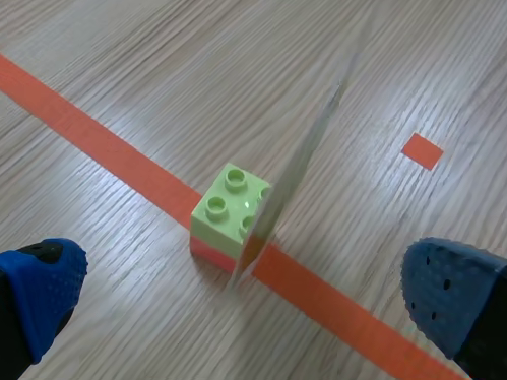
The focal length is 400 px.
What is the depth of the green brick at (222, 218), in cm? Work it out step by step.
Physical size ≈ 3.6 cm
Opposite edges: (209, 245), (246, 172)
Apparent size = √((246 − 209)² + (245 − 172)²) = 82 px
Depth = focal length × physical size / apparent size = 400 × 3.6 / 82 = 17.6 cm
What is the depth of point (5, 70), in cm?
24.4
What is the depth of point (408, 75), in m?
0.25
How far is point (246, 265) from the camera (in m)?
0.20
